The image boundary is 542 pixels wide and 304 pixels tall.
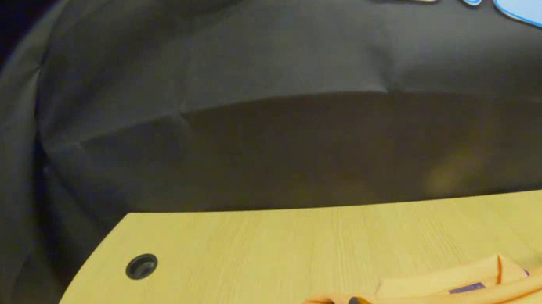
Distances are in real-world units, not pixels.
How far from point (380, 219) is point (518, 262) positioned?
0.204 metres

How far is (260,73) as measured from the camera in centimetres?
35.5

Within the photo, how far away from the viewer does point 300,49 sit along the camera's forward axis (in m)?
0.331

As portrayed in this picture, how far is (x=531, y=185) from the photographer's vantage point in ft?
0.927

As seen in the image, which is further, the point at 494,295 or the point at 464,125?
the point at 464,125

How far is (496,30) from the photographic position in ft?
0.745

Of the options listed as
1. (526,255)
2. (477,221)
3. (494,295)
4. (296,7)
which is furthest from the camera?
(296,7)

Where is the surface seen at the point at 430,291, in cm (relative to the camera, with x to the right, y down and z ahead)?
(14.4, 15.0, 16.5)

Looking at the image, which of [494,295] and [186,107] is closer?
[494,295]

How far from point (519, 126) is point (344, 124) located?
0.312 m

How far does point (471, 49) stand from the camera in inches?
9.97

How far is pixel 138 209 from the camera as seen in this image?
50.4cm

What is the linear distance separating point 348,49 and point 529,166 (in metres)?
0.405

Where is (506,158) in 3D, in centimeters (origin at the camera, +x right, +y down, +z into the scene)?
(39.1, -0.8, 28.7)

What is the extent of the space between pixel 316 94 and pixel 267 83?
0.245ft

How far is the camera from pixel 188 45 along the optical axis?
37.0cm

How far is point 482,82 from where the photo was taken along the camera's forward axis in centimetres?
26.4
